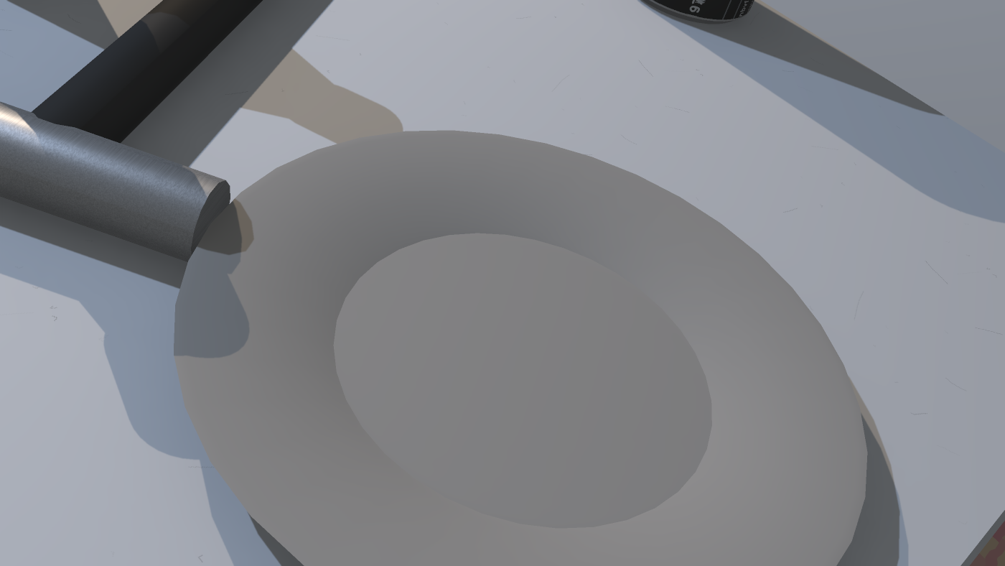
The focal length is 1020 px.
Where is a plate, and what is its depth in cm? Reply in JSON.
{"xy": [510, 367], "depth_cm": 30.7}
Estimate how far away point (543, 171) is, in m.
0.37
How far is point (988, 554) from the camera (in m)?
1.18
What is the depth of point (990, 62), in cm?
80.2
